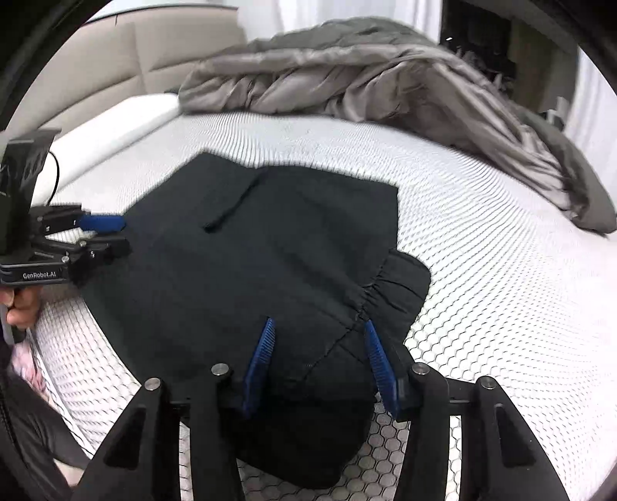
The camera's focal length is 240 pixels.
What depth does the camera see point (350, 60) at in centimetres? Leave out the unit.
39.8
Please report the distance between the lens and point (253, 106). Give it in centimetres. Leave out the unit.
55.0
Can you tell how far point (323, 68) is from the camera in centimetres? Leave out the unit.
43.9
